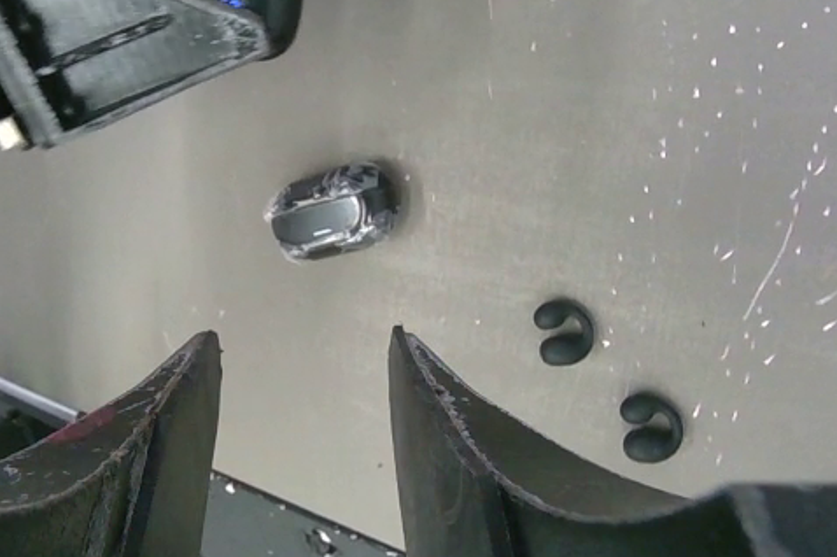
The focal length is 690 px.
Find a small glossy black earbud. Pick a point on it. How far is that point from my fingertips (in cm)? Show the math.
Where the fingertips would meet: pixel (304, 349), depth ≈ 14.9 cm
Small glossy black earbud: pixel (573, 345), depth ≈ 27.8 cm
Ahead = object depth − fingertip depth = 27.8 − 14.9 = 12.9 cm
Right of the fingertips ≈ 10.6 cm
Down from the fingertips ≈ 1.6 cm
Distance = √(ahead² + right² + down²) = √(12.9² + 10.6² + 1.6²) = 16.8 cm
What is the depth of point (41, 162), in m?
0.47
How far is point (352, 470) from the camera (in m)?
0.36
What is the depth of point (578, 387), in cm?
29.0
